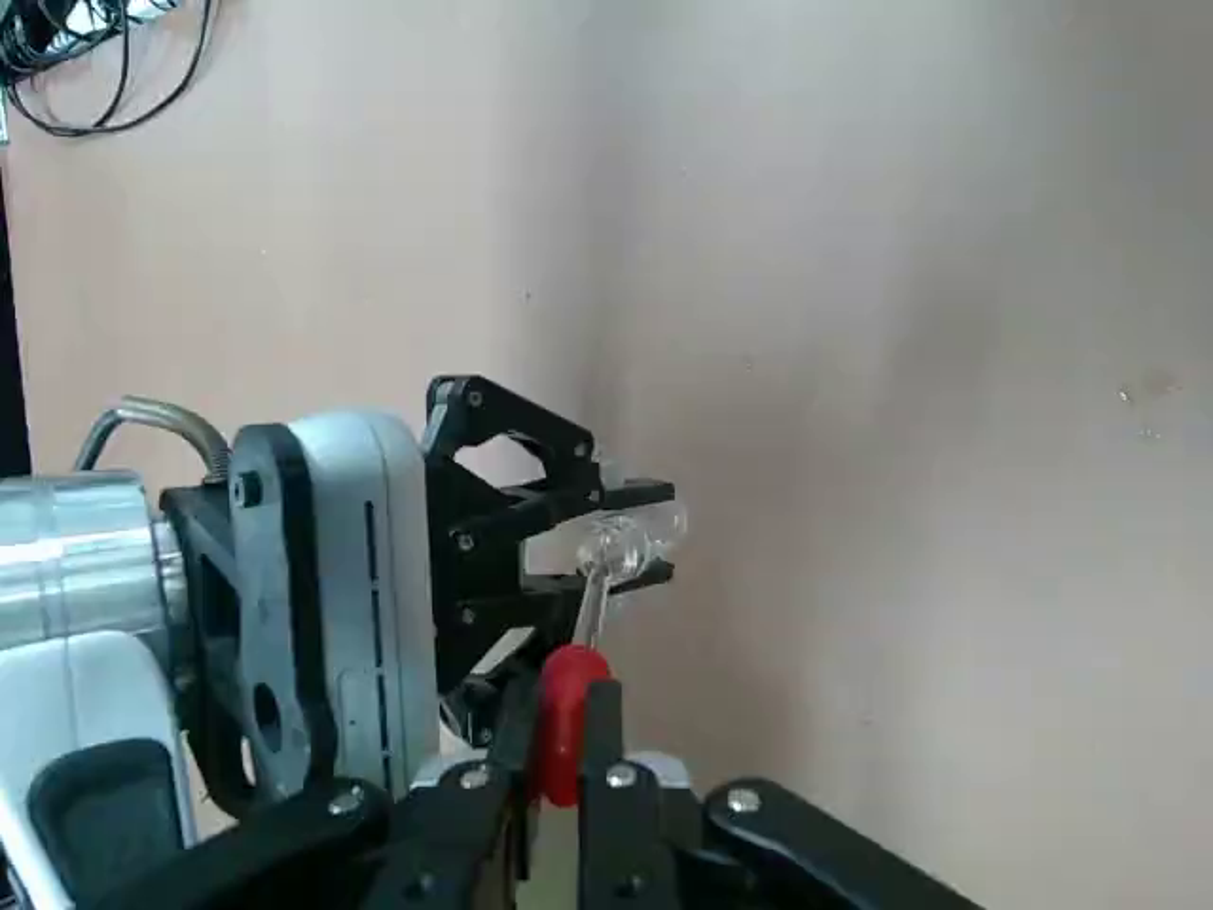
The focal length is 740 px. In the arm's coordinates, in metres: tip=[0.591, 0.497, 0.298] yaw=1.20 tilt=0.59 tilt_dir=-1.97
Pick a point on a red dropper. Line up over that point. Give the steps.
Red dropper: at (565, 717)
Where the gripper would land: (891, 512)
Offset right in the picture: about 0.008 m, ignoring height (the point only appears left of the landing spot because of the viewpoint)
Offset up in the picture: about 0.005 m, ignoring height (the point only appears below the landing spot because of the viewpoint)
Picture right, in the arm's axes = (cos(yaw), sin(yaw)) = (cos(1.20), sin(1.20)) = (0.362, 0.932)
Picture up, in the arm's axes = (-sin(yaw), cos(yaw)) = (-0.932, 0.362)
Move = offset right * picture right + offset up * picture up = 0.008 * (0.362, 0.932) + 0.005 * (-0.932, 0.362) = (-0.002, 0.009) m
Goal = tip + move = (0.591, 0.497) + (-0.002, 0.009) = (0.589, 0.506) m
Distance to move = sqrt((-0.002)^2 + 0.009^2) = 0.009 m
Lined up before the move (within 0.02 m)? 0.009 < 0.02, so yes
